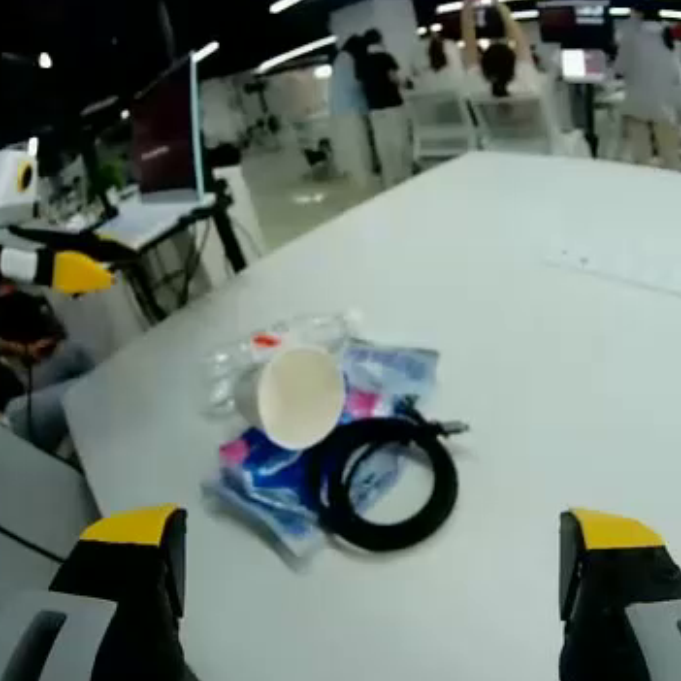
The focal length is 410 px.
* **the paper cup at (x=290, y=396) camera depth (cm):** 27.8
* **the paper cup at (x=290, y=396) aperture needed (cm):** 7.2
